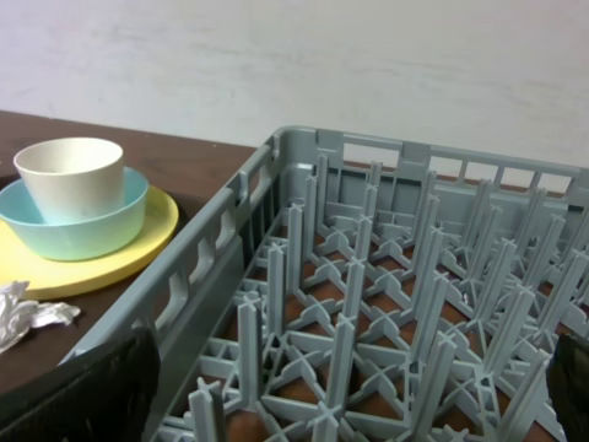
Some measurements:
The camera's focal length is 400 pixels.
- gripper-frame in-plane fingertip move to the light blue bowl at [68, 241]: Left: 238 millimeters; down: 83 millimeters
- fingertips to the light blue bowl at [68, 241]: 335 millimeters
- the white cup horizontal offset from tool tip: Left: 219 millimeters
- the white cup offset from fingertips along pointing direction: 225 millimeters
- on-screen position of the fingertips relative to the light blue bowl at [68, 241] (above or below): Below
